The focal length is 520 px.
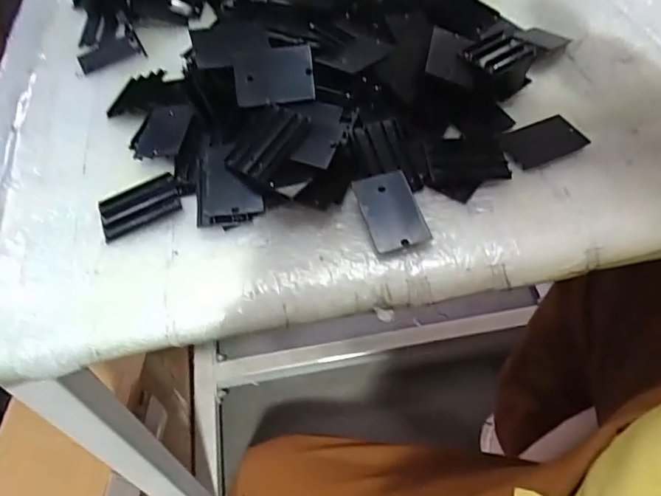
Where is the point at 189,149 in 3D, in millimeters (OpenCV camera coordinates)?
(-99, -69, 367)

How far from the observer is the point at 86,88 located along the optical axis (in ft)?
1.479

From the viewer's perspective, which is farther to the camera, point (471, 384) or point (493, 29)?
point (471, 384)

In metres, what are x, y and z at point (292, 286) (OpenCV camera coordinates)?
(-0.023, 0.024, 0.321)

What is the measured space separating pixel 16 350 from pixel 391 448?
355 millimetres

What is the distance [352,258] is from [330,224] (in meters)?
0.031

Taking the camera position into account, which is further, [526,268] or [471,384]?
[471,384]

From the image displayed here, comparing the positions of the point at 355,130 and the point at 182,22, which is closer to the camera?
the point at 355,130

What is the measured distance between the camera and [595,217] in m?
0.338

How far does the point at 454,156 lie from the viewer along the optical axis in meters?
0.361

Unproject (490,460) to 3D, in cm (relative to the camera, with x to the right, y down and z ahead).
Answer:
(14.6, 19.5, 48.1)

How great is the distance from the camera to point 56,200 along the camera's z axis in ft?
1.233

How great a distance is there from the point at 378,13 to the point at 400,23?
25 mm

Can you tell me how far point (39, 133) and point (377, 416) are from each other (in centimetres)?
83.9

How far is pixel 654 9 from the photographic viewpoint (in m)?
0.468

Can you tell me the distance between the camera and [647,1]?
47.5 centimetres

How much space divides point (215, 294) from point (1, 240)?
15.9cm

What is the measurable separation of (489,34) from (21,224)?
0.370 metres

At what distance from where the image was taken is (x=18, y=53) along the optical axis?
49.7cm

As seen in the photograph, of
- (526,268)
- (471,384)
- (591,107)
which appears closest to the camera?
(526,268)

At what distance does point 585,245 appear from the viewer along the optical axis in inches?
12.87

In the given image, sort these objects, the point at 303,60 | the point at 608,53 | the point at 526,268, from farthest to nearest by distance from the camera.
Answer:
the point at 608,53, the point at 303,60, the point at 526,268

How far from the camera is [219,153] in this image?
35.4cm
